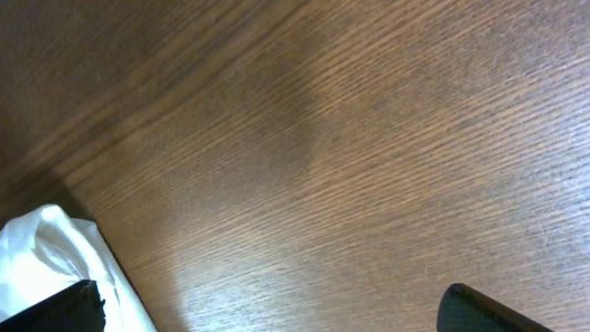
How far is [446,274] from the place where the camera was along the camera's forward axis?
0.176 m

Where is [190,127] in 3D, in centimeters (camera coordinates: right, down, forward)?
(-5.5, -2.0, 18.9)

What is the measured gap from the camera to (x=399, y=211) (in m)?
0.173

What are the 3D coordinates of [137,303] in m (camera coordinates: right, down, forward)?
(-0.110, 0.096, 0.244)

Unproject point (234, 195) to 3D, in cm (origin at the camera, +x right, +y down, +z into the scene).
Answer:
(-3.3, 1.6, 19.5)

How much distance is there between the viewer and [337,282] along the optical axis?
19.5cm

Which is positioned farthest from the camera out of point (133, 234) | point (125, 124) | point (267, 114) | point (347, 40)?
point (133, 234)

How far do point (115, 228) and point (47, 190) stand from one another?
0.192ft

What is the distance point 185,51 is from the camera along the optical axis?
175 millimetres

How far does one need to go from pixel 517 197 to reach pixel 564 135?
0.029 m

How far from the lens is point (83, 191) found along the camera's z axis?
22.9 centimetres

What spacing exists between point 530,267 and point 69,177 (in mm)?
260

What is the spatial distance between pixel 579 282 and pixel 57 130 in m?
0.284

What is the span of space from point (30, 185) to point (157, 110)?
5.12 inches

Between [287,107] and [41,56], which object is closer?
[287,107]

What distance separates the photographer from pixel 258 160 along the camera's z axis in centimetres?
18.4

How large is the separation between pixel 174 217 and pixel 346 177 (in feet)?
0.352

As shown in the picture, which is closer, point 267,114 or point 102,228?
point 267,114

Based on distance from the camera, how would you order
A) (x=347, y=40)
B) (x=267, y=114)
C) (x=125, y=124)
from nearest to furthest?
(x=347, y=40)
(x=267, y=114)
(x=125, y=124)

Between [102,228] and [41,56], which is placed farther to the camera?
[102,228]

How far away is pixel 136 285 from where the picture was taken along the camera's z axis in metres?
0.245

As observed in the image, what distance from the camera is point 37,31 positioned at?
19.7 cm

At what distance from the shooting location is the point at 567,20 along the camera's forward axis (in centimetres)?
13.1
